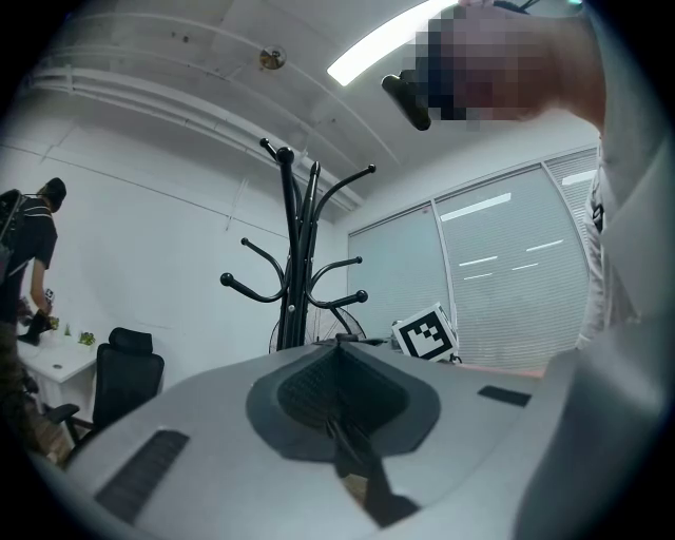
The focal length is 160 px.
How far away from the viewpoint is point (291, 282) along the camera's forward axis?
288 millimetres

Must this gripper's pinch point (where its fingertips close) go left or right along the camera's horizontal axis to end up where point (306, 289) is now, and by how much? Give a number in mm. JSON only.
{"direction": "left", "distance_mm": 68}

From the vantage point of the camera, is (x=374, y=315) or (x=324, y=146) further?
(x=324, y=146)

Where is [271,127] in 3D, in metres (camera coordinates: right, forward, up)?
(-0.805, 1.476, 1.712)

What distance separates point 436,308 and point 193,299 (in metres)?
1.549

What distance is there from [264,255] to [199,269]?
1214 mm

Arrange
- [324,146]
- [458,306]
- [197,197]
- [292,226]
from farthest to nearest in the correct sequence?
1. [324,146]
2. [197,197]
3. [458,306]
4. [292,226]

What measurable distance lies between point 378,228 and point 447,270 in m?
0.885

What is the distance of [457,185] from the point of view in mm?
1166

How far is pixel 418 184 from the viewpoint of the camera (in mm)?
1478

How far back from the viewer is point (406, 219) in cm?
150.0

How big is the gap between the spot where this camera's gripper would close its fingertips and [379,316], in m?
1.463

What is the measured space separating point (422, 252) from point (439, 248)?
5.96 inches

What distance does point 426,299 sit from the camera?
119.0 cm

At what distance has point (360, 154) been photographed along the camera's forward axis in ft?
7.021

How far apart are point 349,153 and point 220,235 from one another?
201.6 cm

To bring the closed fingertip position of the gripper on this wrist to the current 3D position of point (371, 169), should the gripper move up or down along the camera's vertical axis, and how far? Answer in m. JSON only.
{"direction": "up", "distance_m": 0.304}

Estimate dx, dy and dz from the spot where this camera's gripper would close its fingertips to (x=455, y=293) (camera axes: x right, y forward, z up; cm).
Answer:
(87.7, 92.8, -14.4)

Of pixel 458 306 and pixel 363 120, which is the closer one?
pixel 458 306

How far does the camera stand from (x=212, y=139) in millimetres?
1214

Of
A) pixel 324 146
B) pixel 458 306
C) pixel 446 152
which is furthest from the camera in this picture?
pixel 324 146

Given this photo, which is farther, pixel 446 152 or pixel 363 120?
pixel 446 152

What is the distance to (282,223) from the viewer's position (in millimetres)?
1752

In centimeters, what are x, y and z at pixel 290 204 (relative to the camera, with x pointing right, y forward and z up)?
(-6.6, 20.7, 8.8)

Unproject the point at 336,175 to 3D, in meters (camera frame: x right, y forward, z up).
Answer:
(-0.014, 2.211, 1.396)

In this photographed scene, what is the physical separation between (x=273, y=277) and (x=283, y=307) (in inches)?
54.78

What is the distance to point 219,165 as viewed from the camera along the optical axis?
1.290 meters
